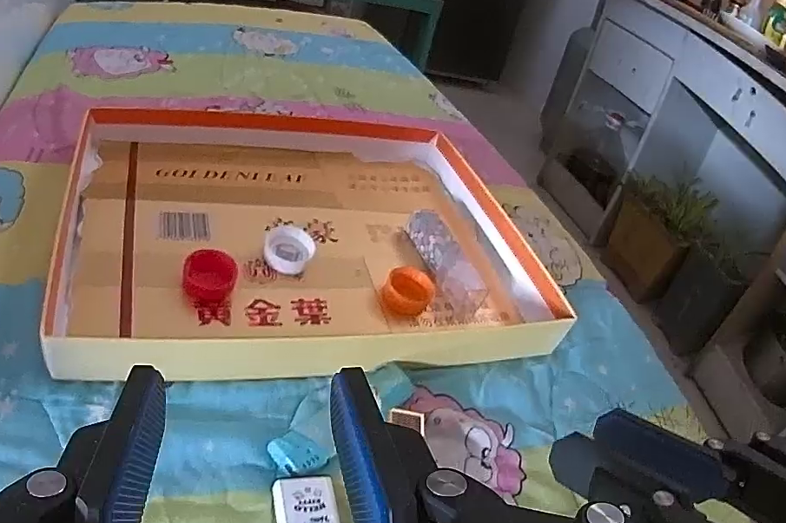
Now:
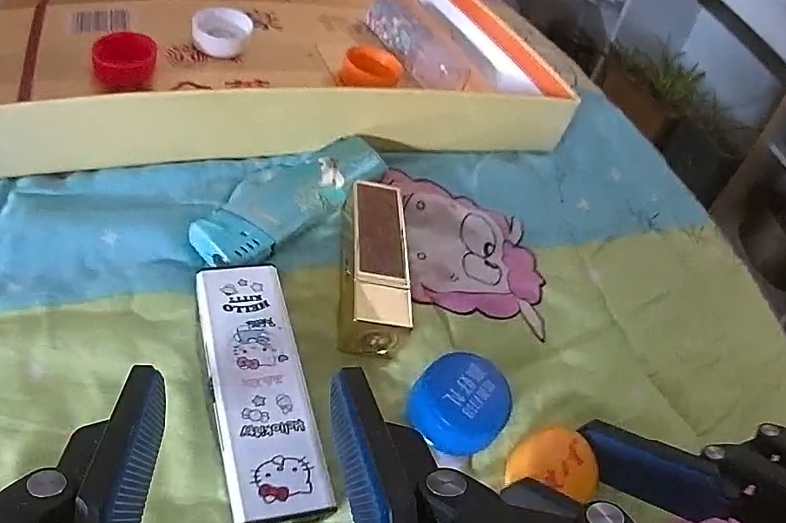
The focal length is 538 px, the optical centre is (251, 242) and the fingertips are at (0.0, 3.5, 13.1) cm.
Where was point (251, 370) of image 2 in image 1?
out of view
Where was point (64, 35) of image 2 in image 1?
[154, 237]
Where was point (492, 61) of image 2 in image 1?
[509, 266]
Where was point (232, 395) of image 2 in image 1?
out of view
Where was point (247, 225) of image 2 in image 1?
[311, 443]
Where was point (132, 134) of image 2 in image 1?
[224, 362]
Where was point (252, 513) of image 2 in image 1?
out of view
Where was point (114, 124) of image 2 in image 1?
[212, 357]
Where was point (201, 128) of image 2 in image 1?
[275, 360]
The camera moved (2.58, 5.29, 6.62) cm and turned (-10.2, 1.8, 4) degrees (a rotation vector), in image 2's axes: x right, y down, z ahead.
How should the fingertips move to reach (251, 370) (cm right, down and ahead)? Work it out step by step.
In image 1: out of view, so can't triangulate
Depth ≈ 14.3 cm
Right of the camera = (x - centre x) · depth / focal length = (251 - 251) · 14.3 / 538 = 0.0 cm
Down from the camera = (y - centre y) · depth / focal length = (370 - 242) · 14.3 / 538 = 3.4 cm
Offset = (right, down, depth) - fingertips = (0.0, 3.4, 14.3) - (0.0, 3.5, 13.1) = (0.0, -0.1, 1.2) cm
Between the fingers? maybe
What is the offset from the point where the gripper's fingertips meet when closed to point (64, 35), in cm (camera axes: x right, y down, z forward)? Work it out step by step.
In image 1: (154, 237)
Lens distortion: too large to triangulate
Depth ≈ 25.5 cm
Right of the camera ≈ -9.8 cm
Down from the camera ≈ -10.9 cm
Offset = (right, down, depth) - fingertips = (-9.8, -10.9, 25.5) - (0.0, 3.5, 13.1) = (-9.8, -14.4, 12.4) cm
Between the fingers? no
